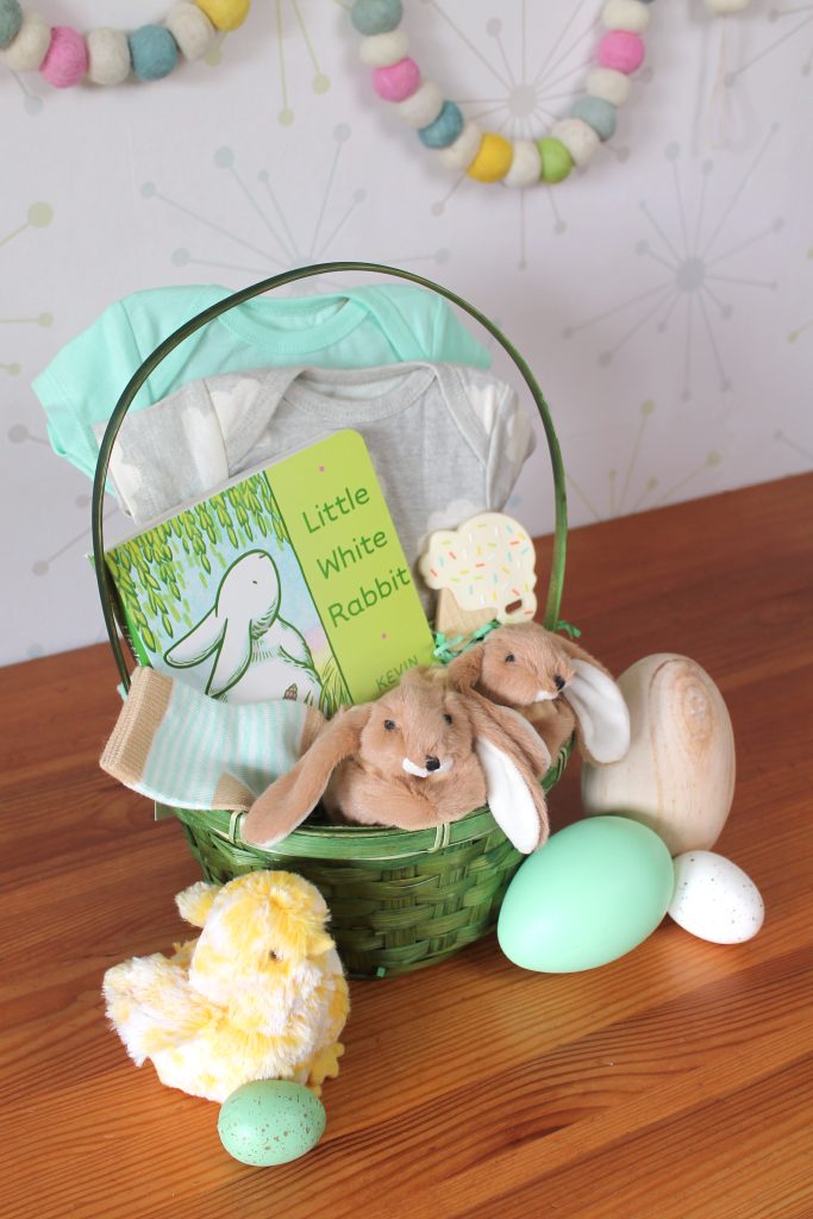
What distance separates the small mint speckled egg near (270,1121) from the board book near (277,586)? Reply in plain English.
27.9 centimeters
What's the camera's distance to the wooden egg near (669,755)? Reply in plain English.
93.6 centimeters.
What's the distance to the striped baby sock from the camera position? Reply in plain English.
Approximately 86.6 centimeters.
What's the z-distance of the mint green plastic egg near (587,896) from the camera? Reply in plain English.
Looks like 87.8 centimeters.
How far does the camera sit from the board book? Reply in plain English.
93.8 centimeters, roughly.
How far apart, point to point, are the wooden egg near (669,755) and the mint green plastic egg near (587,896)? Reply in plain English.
10.0 centimeters or so.
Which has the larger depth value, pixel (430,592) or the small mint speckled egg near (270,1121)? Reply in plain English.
Pixel (430,592) is deeper.
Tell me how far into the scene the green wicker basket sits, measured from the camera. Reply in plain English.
Estimated at 85.0 centimeters.
